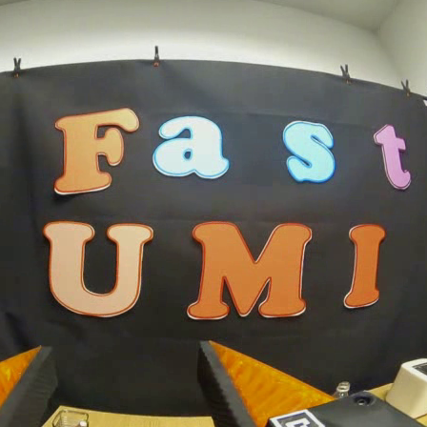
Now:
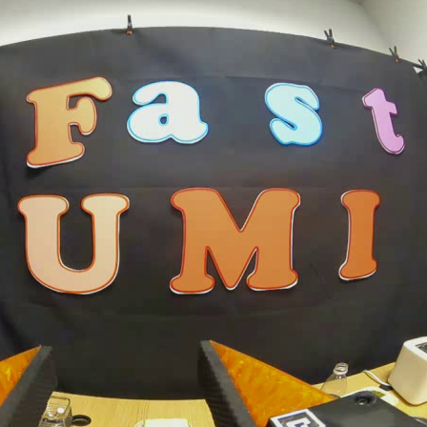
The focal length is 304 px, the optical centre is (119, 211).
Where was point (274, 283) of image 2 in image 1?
[284, 311]
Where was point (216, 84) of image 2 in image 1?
[238, 121]
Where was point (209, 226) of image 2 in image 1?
[226, 257]
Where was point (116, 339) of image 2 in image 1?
[132, 361]
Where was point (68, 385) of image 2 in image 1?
[85, 401]
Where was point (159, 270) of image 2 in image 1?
[178, 297]
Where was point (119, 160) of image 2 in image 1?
[144, 191]
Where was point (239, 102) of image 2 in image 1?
[259, 139]
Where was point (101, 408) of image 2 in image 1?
[115, 422]
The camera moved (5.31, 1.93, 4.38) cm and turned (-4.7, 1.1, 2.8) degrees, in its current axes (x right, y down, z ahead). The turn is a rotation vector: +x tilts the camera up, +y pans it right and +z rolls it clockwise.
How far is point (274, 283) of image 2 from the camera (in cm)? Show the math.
Same point in image 1: (284, 311)
Lens distortion: too large to triangulate
Estimated depth ≈ 75.7 cm
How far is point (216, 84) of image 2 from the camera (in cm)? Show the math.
Same point in image 1: (238, 121)
Lens distortion: too large to triangulate
Estimated depth ≈ 84.5 cm
